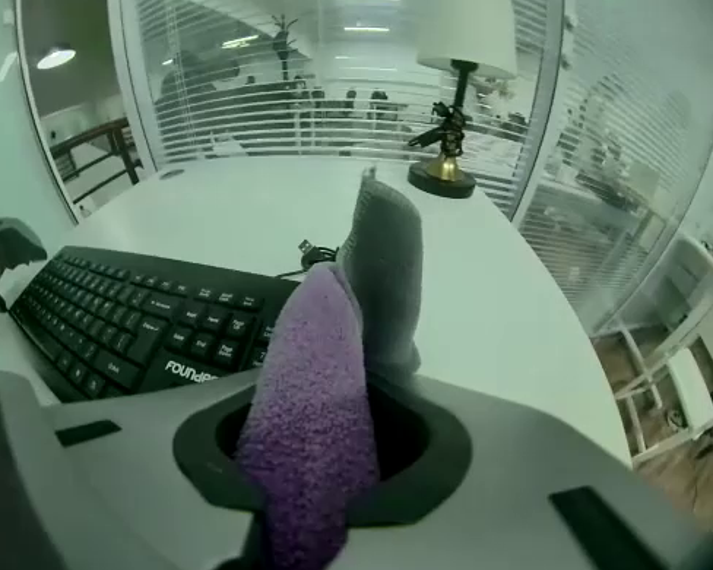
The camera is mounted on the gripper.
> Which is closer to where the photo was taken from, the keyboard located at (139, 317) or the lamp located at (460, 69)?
the keyboard
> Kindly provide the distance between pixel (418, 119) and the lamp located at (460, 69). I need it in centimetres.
16.8 cm
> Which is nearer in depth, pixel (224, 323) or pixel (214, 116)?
pixel (224, 323)
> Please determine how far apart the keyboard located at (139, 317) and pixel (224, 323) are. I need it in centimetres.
7.5 cm
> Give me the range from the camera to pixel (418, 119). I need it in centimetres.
40.5 cm
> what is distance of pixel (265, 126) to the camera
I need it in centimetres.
41.6 cm
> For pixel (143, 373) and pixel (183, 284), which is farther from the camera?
pixel (183, 284)
